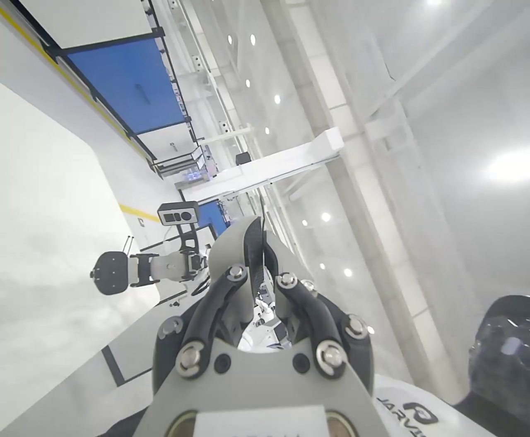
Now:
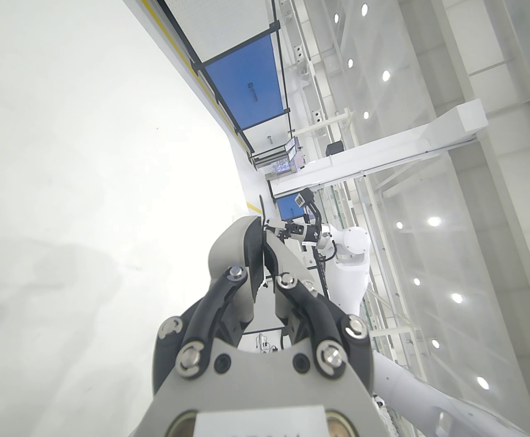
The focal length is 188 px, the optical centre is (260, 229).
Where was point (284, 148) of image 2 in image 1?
[191, 156]
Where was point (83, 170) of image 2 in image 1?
out of view
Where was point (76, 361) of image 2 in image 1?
out of view
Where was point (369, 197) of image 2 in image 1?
[278, 201]
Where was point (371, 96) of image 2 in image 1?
[267, 114]
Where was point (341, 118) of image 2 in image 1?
[245, 132]
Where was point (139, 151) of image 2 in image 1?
out of view
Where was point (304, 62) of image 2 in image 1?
[205, 73]
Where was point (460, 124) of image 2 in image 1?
[329, 144]
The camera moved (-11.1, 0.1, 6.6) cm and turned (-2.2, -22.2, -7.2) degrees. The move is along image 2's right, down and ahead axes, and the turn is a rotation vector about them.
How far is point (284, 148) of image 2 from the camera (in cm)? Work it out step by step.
Same point in image 1: (191, 156)
Lens distortion: small
Without the rotation = (191, 156) rotated by (2.2, 22.2, 7.2) degrees = (276, 148)
Parallax in x = 276 − 284 = -8 px, too small to triangulate
Depth by eye ≈ 413.7 cm
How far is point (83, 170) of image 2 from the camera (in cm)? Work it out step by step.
Same point in image 1: out of view, so can't triangulate
Depth by eye ≈ 18.3 cm
